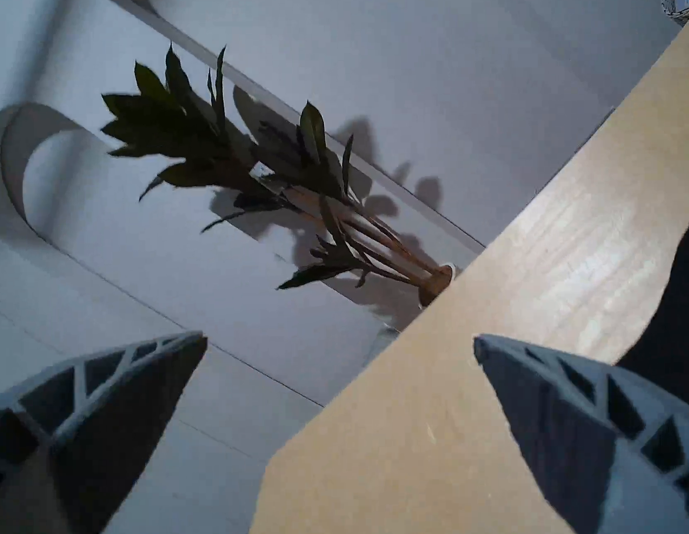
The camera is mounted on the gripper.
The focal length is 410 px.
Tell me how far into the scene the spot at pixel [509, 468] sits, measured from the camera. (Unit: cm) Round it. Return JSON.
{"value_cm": 23}
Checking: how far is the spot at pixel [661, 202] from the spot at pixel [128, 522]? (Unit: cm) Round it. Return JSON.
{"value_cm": 217}
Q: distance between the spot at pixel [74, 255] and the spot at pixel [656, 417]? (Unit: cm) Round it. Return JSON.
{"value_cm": 238}
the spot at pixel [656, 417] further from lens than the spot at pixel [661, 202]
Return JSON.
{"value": false}
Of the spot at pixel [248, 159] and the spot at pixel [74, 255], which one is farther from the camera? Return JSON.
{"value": "spot at pixel [74, 255]"}
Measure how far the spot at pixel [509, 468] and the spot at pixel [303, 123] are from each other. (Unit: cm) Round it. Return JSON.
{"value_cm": 132}
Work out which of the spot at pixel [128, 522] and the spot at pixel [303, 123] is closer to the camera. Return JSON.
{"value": "spot at pixel [303, 123]"}
